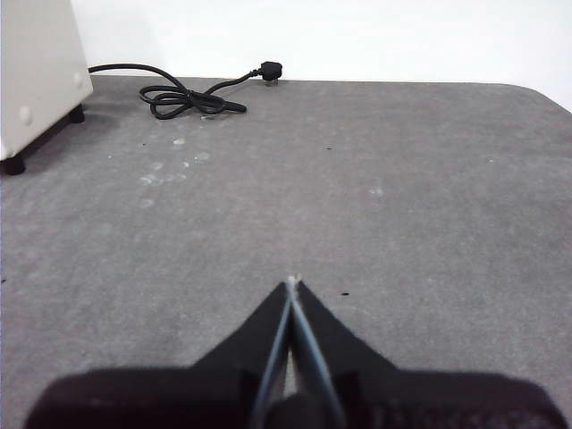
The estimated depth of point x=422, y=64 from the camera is 70 cm.
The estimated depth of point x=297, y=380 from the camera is 11 cm.
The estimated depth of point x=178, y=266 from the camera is 31 cm.
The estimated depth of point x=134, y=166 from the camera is 44 cm.
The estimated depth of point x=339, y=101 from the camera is 63 cm.
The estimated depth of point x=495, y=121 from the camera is 57 cm.
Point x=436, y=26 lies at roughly 66 cm from the camera.
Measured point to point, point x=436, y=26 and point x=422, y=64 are 6 cm apart.
